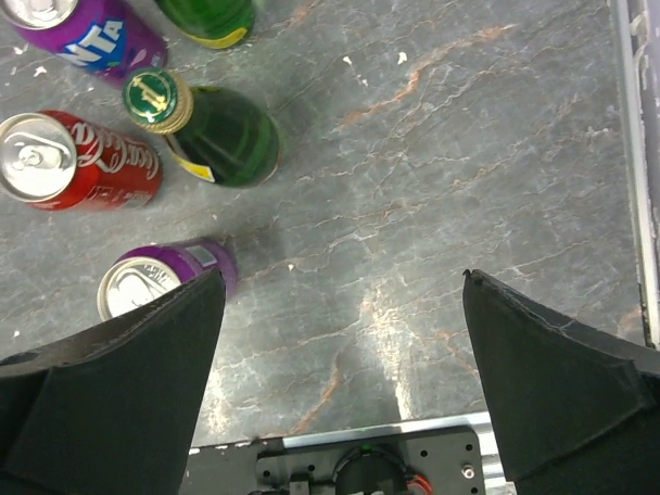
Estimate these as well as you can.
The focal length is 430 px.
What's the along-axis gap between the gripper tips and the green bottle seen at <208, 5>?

22.2 cm

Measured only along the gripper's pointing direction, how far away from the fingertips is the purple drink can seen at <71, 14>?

18.2 cm

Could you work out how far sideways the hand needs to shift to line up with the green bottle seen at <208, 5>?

9.2 cm left

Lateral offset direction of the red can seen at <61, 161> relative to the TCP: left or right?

left

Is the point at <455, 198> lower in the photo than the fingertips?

no

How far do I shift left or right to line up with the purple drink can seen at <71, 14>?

16.4 cm left

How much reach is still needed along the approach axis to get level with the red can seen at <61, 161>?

11.6 cm

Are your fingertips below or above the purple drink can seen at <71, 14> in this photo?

below

